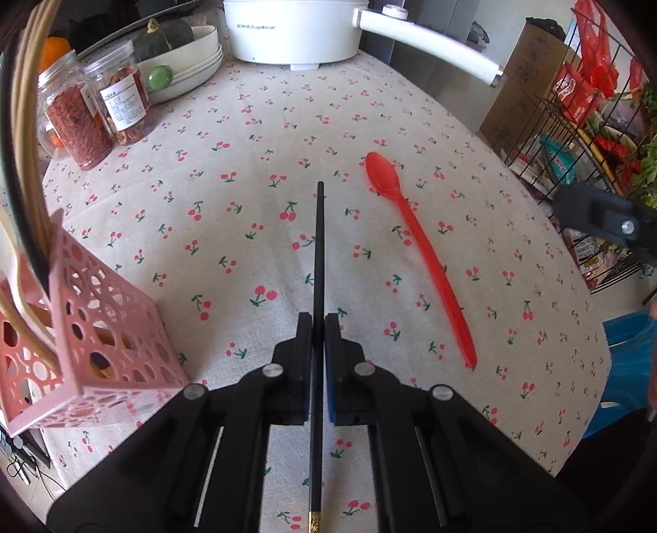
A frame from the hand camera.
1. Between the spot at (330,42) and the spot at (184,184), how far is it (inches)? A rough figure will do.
11 inches
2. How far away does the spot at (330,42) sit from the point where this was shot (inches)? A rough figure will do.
10 inches
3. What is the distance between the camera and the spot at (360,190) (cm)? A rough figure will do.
20 centimeters
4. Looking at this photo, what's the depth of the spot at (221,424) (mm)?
62 millimeters
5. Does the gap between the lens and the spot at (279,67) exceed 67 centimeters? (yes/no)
no
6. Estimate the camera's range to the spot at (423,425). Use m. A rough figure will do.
0.06 meters
